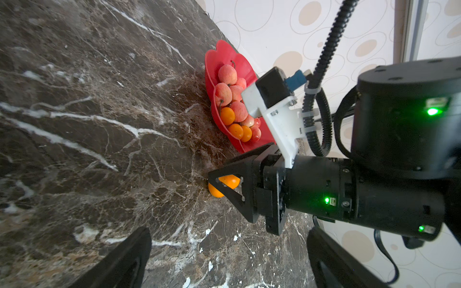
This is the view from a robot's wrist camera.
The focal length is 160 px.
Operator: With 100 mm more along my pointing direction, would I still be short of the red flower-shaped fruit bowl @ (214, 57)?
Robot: yes
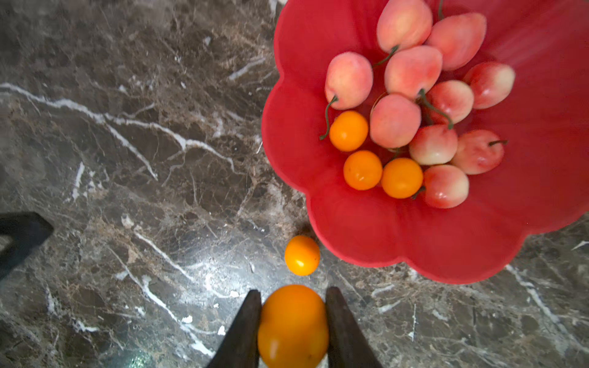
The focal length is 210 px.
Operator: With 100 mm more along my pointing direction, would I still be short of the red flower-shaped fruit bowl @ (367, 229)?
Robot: no
